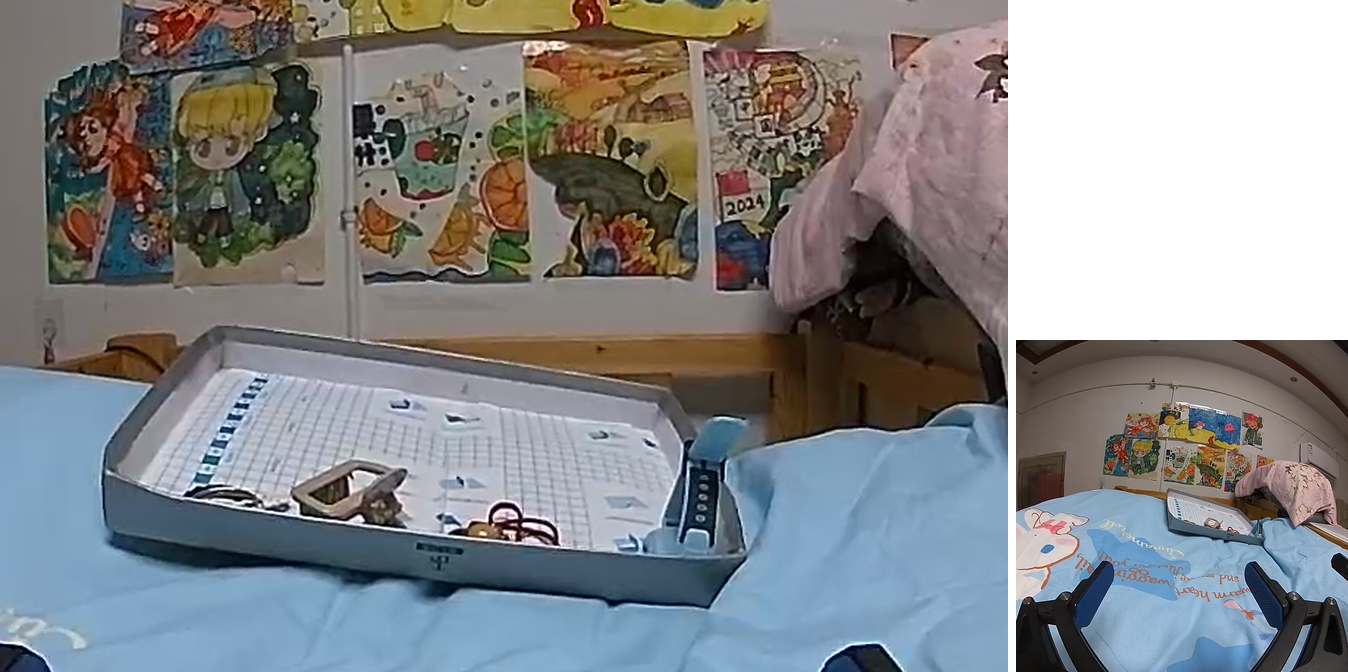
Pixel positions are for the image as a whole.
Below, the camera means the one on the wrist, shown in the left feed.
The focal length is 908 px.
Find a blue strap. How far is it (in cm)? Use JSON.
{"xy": [701, 501], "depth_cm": 46.7}
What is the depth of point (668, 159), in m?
1.30
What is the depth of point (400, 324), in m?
1.40
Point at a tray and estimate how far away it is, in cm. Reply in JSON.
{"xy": [419, 560], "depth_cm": 45.7}
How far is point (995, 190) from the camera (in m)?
0.59
